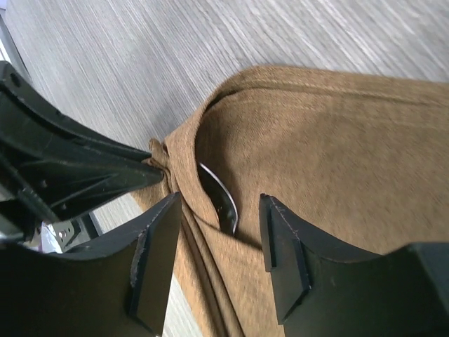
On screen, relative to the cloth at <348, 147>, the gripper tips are lower.
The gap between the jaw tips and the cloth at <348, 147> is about 7 centimeters.
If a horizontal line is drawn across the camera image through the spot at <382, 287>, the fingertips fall above it.
